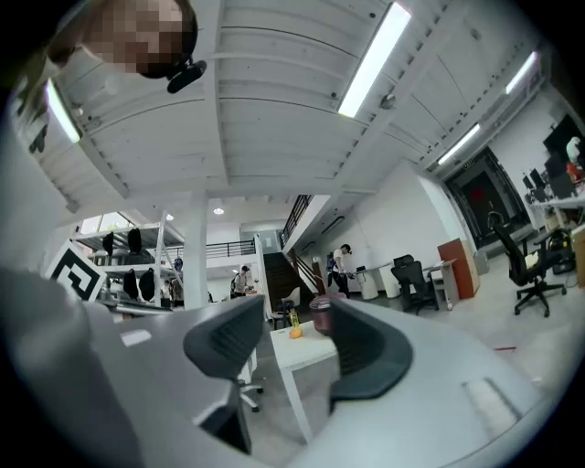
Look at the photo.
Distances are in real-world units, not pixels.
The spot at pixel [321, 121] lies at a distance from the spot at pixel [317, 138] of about 26.7 cm.
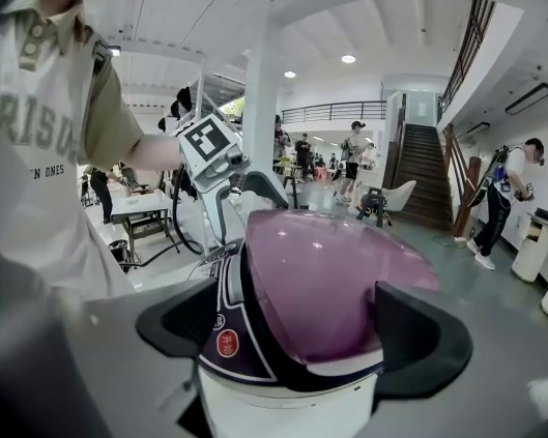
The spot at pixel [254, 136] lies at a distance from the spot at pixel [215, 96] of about 93.2 cm.
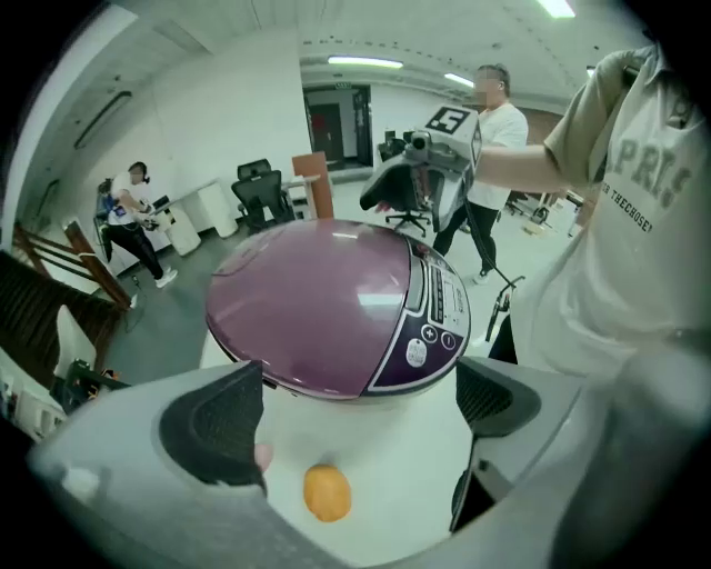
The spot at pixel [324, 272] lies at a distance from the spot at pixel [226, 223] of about 246.2 cm.
